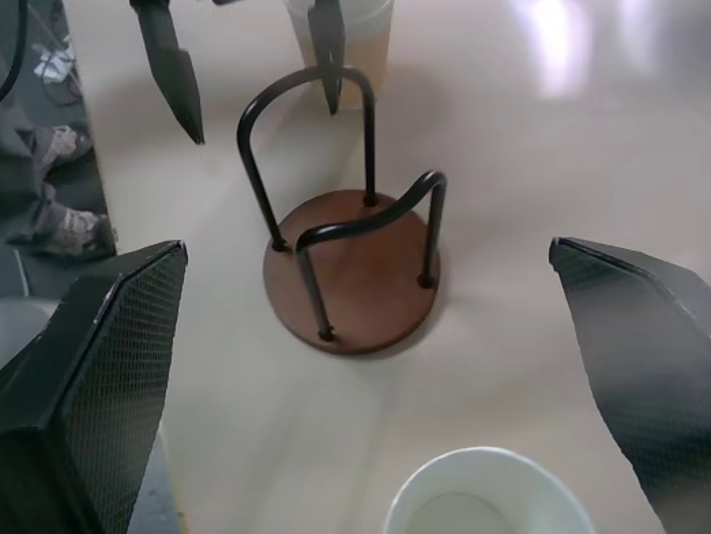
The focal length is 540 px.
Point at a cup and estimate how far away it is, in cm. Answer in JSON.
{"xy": [471, 489], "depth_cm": 24.4}
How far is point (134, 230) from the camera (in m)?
0.36
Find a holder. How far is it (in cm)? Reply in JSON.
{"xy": [348, 292], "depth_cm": 31.3}
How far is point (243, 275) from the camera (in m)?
0.33
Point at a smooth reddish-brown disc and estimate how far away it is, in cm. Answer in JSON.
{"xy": [375, 299], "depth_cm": 31.1}
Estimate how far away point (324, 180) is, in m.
0.36
